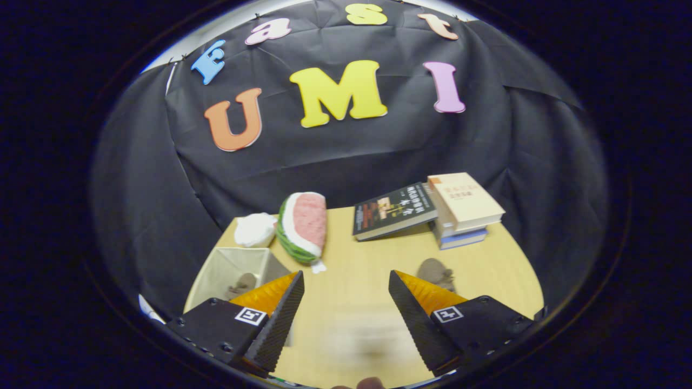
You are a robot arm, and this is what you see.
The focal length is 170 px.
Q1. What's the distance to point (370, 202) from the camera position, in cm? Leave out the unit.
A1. 61

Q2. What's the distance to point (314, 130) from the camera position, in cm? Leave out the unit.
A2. 65

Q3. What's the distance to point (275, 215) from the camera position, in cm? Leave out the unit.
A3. 73

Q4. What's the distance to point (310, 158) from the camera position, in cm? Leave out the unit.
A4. 71

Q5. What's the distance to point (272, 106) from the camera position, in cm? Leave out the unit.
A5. 58

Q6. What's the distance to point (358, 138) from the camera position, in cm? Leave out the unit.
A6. 67

